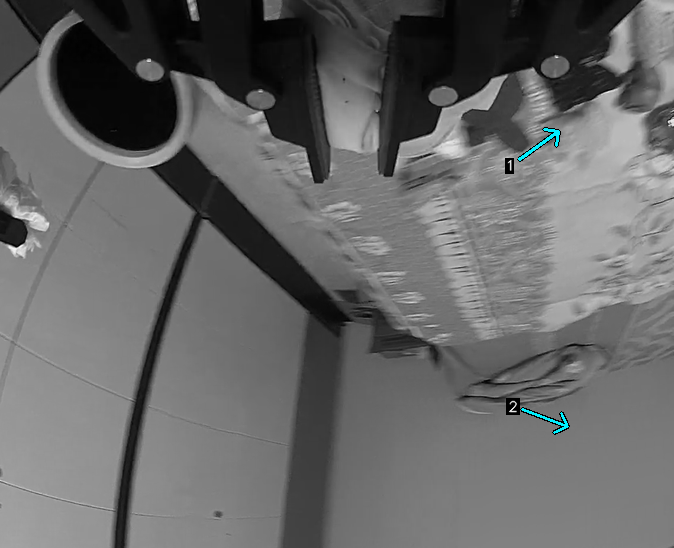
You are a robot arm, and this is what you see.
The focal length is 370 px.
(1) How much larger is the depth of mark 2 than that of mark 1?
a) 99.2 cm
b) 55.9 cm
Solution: a
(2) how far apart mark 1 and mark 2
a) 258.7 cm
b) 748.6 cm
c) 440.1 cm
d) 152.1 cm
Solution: d
